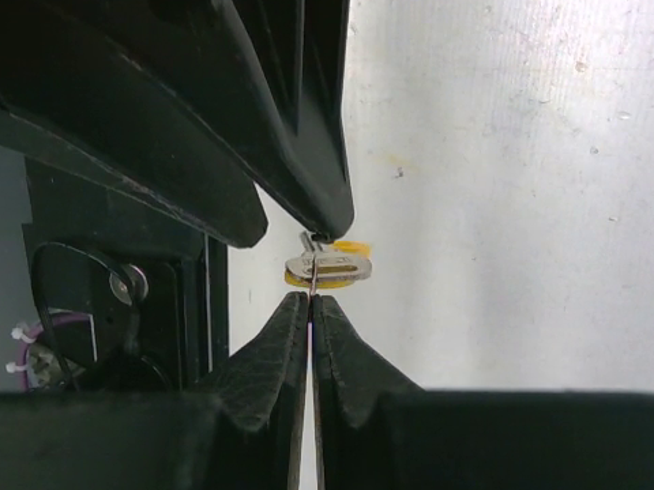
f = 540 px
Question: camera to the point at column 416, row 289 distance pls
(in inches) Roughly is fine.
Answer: 13

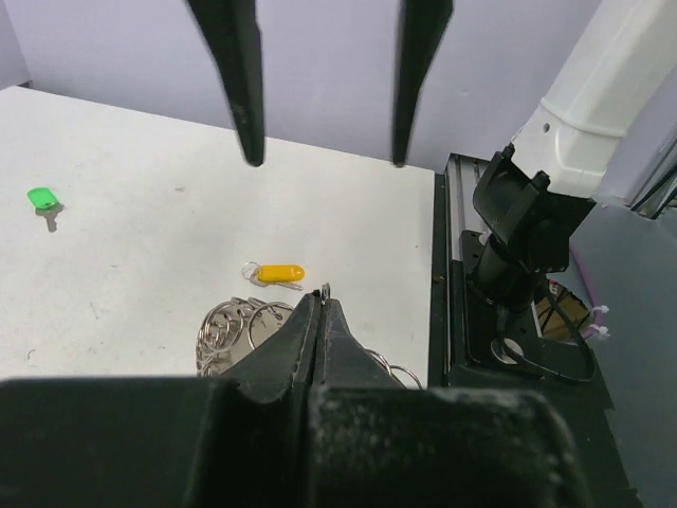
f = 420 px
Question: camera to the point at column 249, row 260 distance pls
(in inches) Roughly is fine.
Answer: 17

